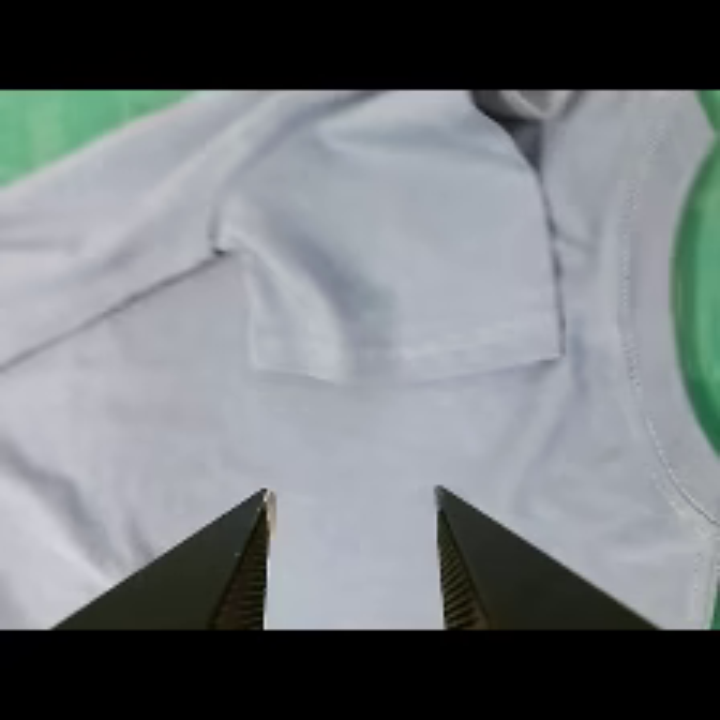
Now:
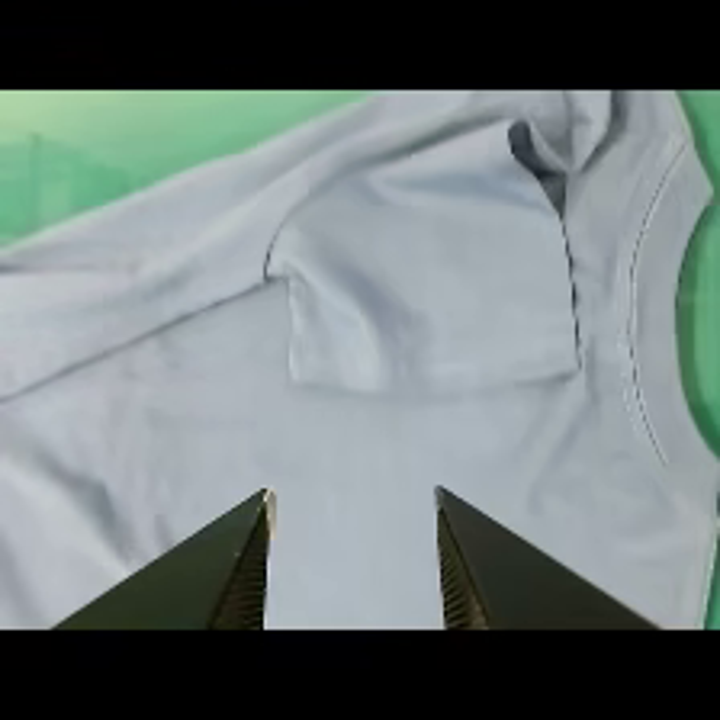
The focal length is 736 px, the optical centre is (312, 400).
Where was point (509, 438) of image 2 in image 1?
[489, 431]
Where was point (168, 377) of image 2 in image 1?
[123, 365]
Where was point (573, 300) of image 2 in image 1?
[556, 274]
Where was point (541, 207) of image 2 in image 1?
[515, 164]
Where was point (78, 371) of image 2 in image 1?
[30, 359]
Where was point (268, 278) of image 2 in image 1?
[218, 251]
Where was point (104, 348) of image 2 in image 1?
[53, 335]
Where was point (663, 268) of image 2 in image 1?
[659, 234]
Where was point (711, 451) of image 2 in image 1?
[715, 447]
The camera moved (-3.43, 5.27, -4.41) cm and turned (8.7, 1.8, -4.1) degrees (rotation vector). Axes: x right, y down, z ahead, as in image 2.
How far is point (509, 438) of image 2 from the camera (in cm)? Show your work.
Same point in image 1: (489, 431)
Lens distortion: small
Corrected for the turn = (489, 431) rotated by (-8.7, -1.8, 4.1) degrees = (461, 556)
Parallax in y = 556 - 438 = 118 px
Pixels from centre = 556 - 400 = 156 px
Depth = (focal length × move down - pixels from centre × move ahead) / parallax = (736 × 5.27 - 156 × (-4.41)) / 118 = (3878.72 - (-687.96)) / 118 = 4566.68 / 118 = 38.7 cm
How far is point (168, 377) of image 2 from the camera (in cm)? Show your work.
Same point in image 1: (123, 365)
Lens distortion: small
Corrected for the turn = (123, 365) rotated by (-8.7, -1.8, 4.1) degrees = (97, 463)
Parallax in y = 463 - 377 = 86 px
Pixels from centre = 463 - 400 = 63 px
Depth = (focal length × move down - pixels from centre × move ahead) / parallax = (736 × 5.27 - 63 × (-4.41)) / 86 = (3878.72 - (-277.83)) / 86 = 4156.55 / 86 = 48.3 cm
